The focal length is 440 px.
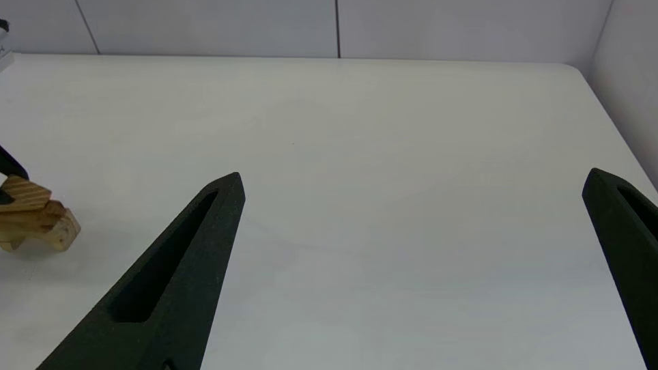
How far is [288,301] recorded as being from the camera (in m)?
0.390

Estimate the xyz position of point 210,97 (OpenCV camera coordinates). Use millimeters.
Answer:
(-177, -132, 693)

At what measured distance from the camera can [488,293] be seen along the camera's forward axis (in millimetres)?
378

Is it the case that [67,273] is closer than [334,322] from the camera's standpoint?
No

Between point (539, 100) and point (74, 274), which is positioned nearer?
point (74, 274)

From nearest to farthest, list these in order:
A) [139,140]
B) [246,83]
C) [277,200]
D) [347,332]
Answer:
[347,332] → [277,200] → [139,140] → [246,83]

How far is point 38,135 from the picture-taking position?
63.4 cm

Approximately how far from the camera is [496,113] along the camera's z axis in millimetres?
614

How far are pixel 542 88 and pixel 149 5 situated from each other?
0.648m

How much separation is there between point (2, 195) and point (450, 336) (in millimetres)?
411

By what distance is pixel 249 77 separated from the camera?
0.741 meters

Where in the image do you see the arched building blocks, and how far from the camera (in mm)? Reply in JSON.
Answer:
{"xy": [46, 231], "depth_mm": 432}

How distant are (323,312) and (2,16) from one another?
0.789m

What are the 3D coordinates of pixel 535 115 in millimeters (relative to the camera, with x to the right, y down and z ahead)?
(296, -101, 610)

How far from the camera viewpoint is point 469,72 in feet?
2.368

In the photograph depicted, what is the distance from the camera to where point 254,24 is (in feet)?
2.472

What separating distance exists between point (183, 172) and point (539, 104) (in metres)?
0.503

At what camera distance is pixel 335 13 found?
0.727 meters
